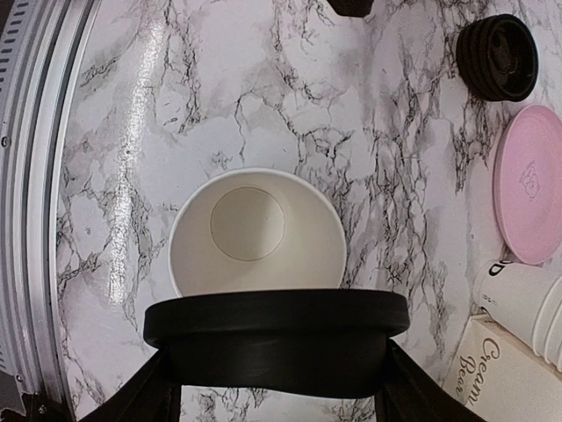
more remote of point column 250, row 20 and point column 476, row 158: point column 476, row 158
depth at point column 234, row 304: 2.7 inches
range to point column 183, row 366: 3.0 inches
